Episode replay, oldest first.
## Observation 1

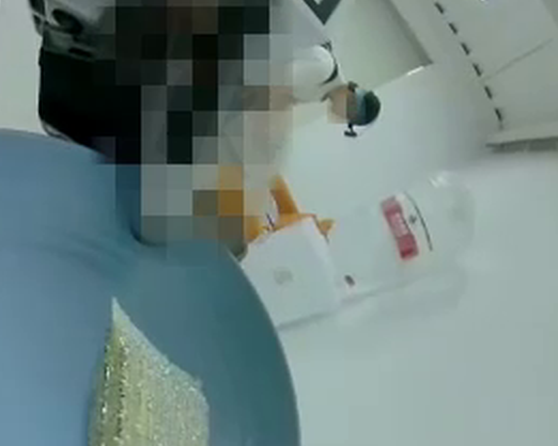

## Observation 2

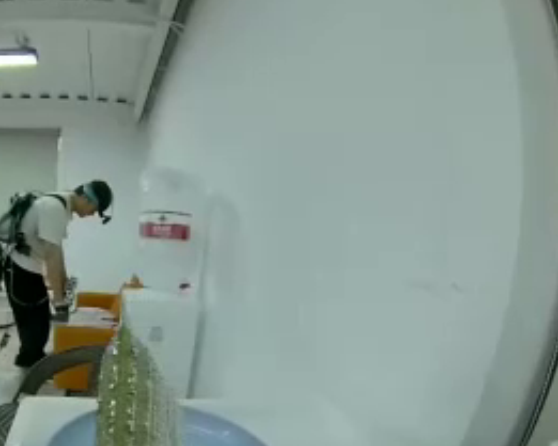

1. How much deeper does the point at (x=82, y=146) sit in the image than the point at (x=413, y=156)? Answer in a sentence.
The range offset of the point at (x=82, y=146) beyond the point at (x=413, y=156) is 2875 millimetres.
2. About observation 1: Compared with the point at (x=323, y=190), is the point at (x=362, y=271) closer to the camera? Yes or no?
yes
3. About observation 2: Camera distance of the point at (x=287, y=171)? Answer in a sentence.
Looking through the camera, the point at (x=287, y=171) is about 863 millimetres away.
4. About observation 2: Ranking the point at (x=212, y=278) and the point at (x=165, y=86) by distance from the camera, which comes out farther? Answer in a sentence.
Comparing the point at (x=165, y=86) and the point at (x=212, y=278), the more distant object is the point at (x=165, y=86).
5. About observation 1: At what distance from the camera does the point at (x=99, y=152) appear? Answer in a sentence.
The camera sees the point at (x=99, y=152) at a depth of 141 millimetres.
